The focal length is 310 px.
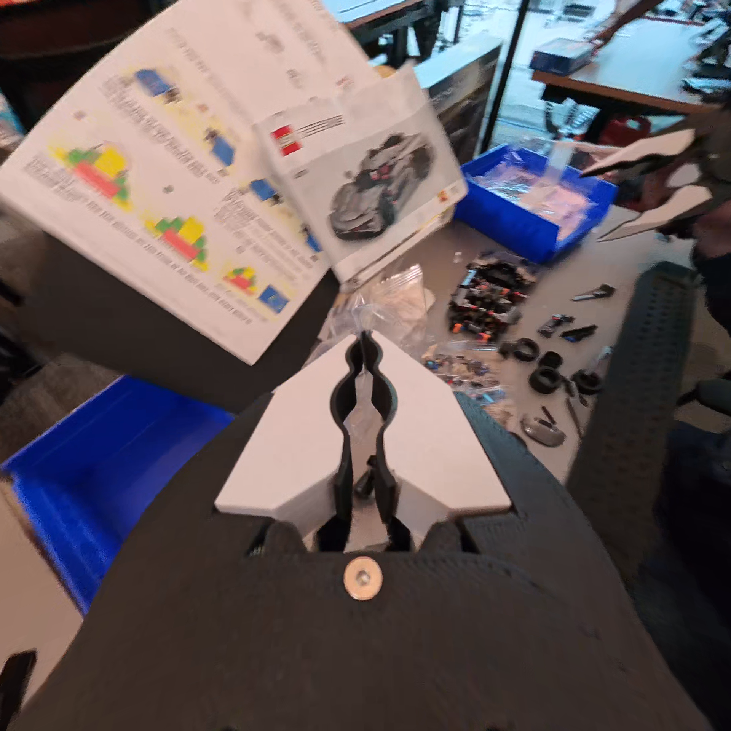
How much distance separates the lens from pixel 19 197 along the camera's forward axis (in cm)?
28.5

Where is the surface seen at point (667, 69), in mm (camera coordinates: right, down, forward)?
(1384, -1354, 1405)

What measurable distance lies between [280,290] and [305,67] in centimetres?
28.1

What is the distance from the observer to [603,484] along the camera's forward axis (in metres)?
0.417

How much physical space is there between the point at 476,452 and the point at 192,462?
2.69 inches

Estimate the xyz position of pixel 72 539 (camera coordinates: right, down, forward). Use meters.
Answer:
(-0.332, 0.197, 0.348)

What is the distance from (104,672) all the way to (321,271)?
398 millimetres

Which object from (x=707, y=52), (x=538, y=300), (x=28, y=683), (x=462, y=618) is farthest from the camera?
(x=707, y=52)

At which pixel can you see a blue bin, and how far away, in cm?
(530, 221), 62.2 cm

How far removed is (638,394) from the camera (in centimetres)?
48.4

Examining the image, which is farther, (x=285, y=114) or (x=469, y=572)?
(x=285, y=114)

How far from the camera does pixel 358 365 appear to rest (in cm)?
12.4

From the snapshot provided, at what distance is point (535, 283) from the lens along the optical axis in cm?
65.0

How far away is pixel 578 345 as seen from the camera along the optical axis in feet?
1.846

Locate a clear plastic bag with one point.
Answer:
[387,300]

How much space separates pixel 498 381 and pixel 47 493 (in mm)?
652

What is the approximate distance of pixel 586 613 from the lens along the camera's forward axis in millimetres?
48

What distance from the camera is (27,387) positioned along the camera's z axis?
1.376 meters
